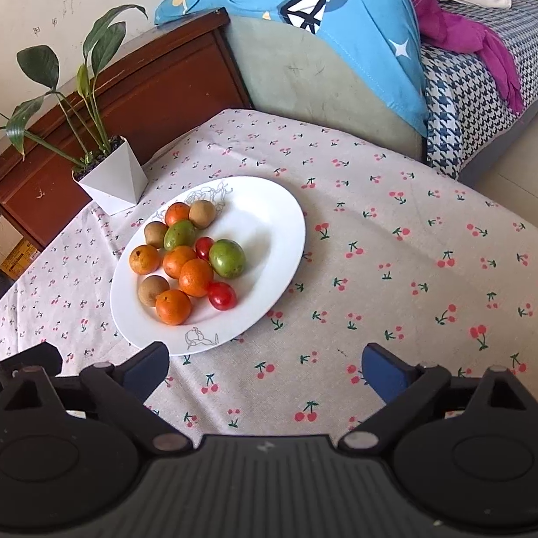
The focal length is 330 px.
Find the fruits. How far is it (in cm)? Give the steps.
Pixel: (185, 257)
Edges: (165, 272), (191, 248)
Apparent size = √((191 - 165)² + (272 - 248)²) = 35 px
Physical size ≈ 3.1 cm
Distance from the camera = focal length × physical size / apparent size = 330 × 3.1 / 35 = 29.2 cm
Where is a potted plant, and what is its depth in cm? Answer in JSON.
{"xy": [113, 178], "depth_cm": 38.2}
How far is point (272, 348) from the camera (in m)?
0.231
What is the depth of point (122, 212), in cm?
42.7
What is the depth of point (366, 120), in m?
0.352
